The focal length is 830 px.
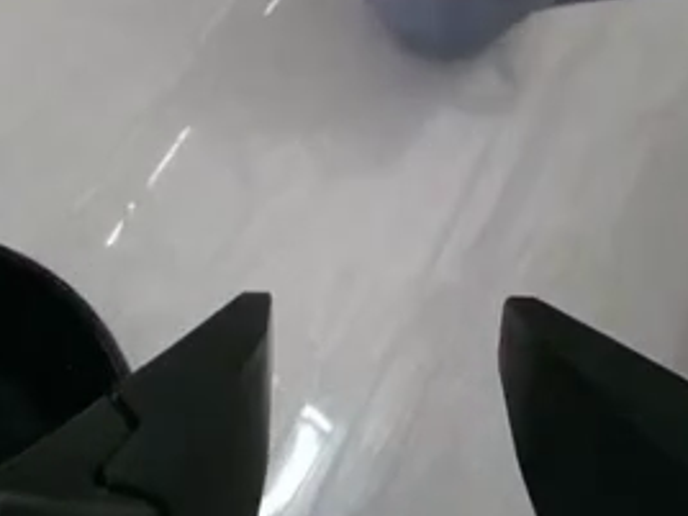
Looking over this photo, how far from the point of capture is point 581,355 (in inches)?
3.41

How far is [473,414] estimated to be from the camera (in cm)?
36.3

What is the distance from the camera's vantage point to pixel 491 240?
1.278 feet

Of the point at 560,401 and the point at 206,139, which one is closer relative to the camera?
the point at 560,401

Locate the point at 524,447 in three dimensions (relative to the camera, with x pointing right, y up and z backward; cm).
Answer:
(2.1, -2.2, -9.9)

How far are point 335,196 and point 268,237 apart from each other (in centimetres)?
3.7

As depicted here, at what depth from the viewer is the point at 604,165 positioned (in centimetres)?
42.2

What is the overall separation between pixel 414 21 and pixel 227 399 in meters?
0.34

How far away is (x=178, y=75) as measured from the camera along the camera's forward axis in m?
0.37

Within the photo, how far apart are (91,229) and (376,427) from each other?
0.14 meters

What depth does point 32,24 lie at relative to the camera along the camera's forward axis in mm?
356

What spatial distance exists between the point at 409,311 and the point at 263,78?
126mm

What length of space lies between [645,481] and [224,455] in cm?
3.6

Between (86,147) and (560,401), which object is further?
(86,147)

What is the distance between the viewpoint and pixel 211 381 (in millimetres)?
79

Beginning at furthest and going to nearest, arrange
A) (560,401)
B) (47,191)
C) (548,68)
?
(548,68) > (47,191) > (560,401)

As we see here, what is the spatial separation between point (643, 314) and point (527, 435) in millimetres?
328

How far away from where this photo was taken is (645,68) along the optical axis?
44.9 centimetres

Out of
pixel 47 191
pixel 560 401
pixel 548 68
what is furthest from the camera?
pixel 548 68

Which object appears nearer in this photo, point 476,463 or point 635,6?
point 476,463

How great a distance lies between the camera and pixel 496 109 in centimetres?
41.3

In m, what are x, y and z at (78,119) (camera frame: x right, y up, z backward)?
(-0.114, 0.060, -0.349)

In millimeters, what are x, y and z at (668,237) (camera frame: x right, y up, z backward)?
(161, 11, -419)
